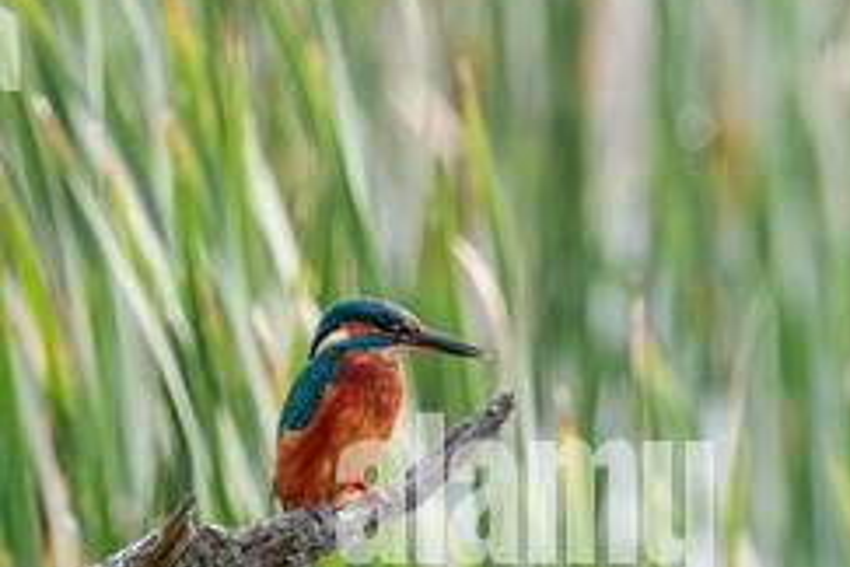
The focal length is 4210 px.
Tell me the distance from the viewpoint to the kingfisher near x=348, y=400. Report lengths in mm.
~2270 mm

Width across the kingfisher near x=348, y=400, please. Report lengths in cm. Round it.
~6 cm

